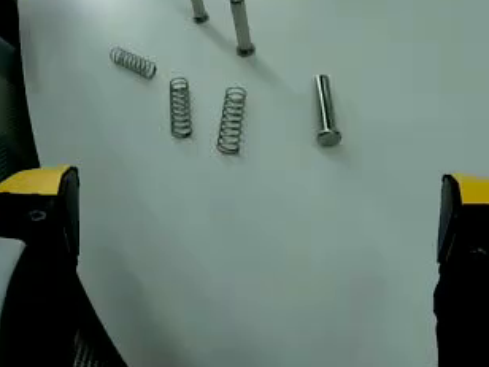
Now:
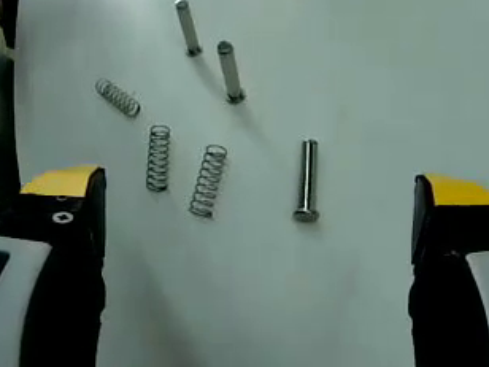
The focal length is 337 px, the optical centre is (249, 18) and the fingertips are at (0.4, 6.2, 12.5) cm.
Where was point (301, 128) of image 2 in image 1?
[311, 71]
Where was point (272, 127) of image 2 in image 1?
[285, 71]
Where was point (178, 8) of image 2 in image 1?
out of view
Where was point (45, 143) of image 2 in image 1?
[61, 114]
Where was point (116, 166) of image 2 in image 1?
[133, 127]
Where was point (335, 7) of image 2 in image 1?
out of view
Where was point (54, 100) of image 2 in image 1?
[67, 74]
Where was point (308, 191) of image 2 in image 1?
[327, 115]
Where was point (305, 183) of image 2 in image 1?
[323, 109]
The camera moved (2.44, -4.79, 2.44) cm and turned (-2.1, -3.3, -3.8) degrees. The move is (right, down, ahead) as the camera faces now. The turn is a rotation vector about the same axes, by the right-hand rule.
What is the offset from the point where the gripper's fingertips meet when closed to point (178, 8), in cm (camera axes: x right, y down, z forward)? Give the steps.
Match in image 1: out of view, so can't triangulate
Estimated depth ~ 28.8 cm
Right of the camera = (x - centre x) * depth / focal length = (178 - 249) * 28.8 / 337 = -6.1 cm
Down from the camera = (y - centre y) * depth / focal length = (8 - 18) * 28.8 / 337 = -0.9 cm
From the fingertips = (right, down, depth) - fingertips = (-6.1, -0.9, 28.8) - (0.4, 6.2, 12.5) = (-6.5, -7.1, 16.3) cm
If I closed now, would that point be between the fingertips? no
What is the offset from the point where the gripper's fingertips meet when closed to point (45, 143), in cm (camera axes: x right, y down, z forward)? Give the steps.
Match in image 1: (61, 114)
Lens distortion: too large to triangulate
Estimated depth ~ 24.4 cm
Right of the camera ~ -18.1 cm
Down from the camera ~ 11.1 cm
From the fingertips = (right, down, depth) - fingertips = (-18.1, 11.1, 24.4) - (0.4, 6.2, 12.5) = (-18.5, 4.9, 11.9) cm
If I closed now, would that point be between the fingertips? no
